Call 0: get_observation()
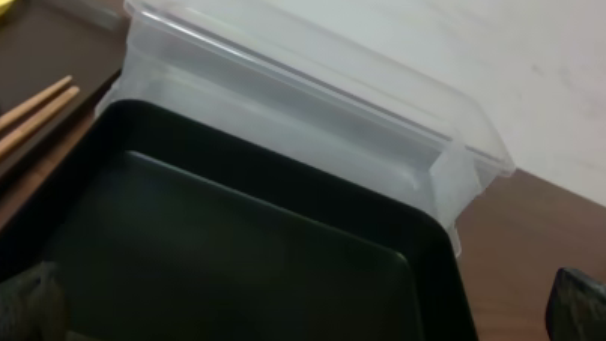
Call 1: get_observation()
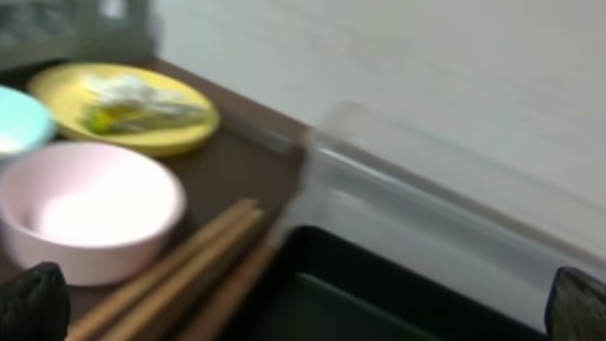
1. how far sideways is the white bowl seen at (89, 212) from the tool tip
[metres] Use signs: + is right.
-0.162
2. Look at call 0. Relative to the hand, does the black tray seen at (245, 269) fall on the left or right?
left
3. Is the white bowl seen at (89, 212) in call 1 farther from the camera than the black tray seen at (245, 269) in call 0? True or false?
true
